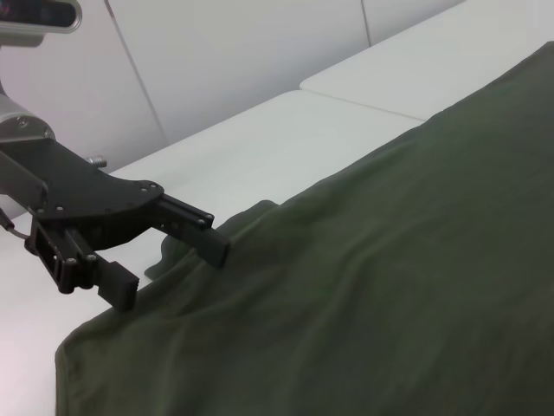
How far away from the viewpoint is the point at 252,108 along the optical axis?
0.811 m

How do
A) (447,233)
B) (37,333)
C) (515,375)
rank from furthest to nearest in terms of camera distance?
(37,333)
(447,233)
(515,375)

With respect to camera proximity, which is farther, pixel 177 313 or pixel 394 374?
pixel 177 313

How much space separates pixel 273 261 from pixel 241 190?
0.163 m

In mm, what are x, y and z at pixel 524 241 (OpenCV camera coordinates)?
(172, 23, 376)

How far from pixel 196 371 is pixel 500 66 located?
52.9cm

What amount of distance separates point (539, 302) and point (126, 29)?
26.62 inches

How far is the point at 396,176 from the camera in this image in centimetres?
50.3

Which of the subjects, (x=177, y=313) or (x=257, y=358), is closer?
(x=257, y=358)

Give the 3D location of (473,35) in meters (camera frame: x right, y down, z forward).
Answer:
(0.282, -0.256, 0.783)

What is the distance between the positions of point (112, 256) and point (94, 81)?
361 millimetres

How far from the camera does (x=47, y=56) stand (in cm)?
75.1

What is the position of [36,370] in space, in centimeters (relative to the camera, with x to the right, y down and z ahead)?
(-19.3, 12.7, 41.7)

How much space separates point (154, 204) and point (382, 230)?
0.187m

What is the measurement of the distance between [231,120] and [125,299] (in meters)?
0.537

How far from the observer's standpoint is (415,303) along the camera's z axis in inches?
13.95

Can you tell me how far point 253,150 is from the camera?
2.206 feet

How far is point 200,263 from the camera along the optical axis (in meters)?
0.456

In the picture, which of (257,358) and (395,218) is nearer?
(257,358)

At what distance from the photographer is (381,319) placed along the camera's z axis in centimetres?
35.2

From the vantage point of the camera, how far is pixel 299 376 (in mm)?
334

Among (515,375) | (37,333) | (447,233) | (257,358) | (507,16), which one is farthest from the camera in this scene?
(507,16)

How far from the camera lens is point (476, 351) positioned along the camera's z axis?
1.014 feet
